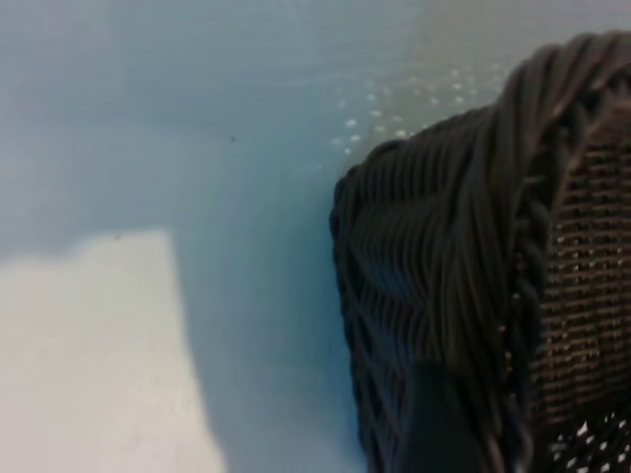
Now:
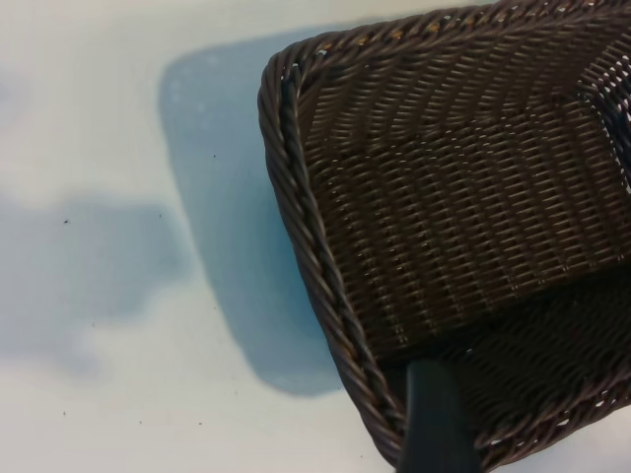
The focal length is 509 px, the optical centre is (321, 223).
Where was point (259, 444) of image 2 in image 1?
out of view
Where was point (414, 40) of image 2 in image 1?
out of view
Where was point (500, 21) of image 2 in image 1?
out of view
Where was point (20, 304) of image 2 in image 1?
out of view
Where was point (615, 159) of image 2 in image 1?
out of view
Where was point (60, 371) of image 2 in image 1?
out of view
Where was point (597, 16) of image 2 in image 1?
out of view
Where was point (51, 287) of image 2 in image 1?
out of view
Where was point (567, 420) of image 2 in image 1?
out of view
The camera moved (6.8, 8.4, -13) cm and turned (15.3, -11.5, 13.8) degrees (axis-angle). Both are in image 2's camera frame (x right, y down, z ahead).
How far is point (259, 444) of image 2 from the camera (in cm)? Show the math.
Match in image 1: out of view, so can't triangulate
Estimated depth: about 28.1 cm
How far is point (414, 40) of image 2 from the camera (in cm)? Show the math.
Match in image 1: out of view, so can't triangulate
Estimated depth: about 25.6 cm
